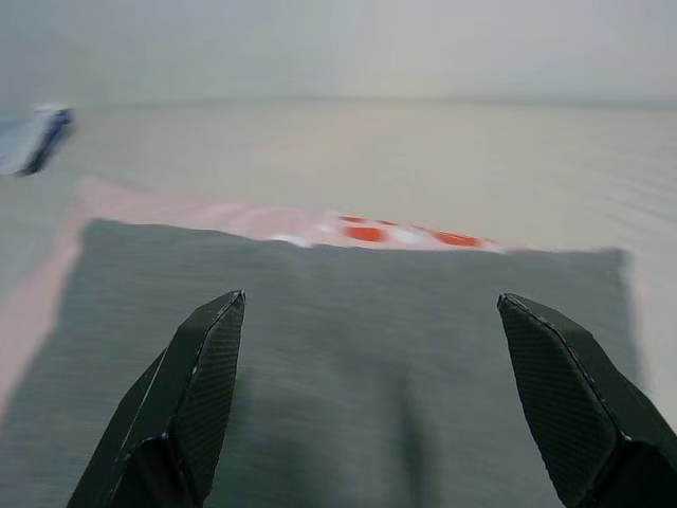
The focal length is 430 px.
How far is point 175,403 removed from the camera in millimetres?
71

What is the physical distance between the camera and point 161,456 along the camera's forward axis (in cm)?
6.8

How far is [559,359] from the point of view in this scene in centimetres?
8.4

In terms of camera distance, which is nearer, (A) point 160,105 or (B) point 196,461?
(B) point 196,461

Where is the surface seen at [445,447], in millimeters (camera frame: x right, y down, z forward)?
(47, 85, 182)

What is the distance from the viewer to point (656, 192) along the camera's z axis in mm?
608

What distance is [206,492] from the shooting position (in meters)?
0.084

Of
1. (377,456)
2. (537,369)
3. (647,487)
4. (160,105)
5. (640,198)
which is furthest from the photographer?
(160,105)

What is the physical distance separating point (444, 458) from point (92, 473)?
0.153 meters

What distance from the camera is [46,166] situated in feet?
2.585

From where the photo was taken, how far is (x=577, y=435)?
0.254ft

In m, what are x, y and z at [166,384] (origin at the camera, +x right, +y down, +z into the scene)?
(-0.030, 0.024, 0.075)

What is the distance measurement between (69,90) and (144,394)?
99.0cm

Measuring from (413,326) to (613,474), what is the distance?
0.145m

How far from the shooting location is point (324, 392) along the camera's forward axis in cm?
19.6

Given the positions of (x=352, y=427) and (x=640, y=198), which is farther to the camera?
(x=640, y=198)

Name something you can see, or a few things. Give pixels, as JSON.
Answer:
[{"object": "grey pillow", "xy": [339, 360]}]
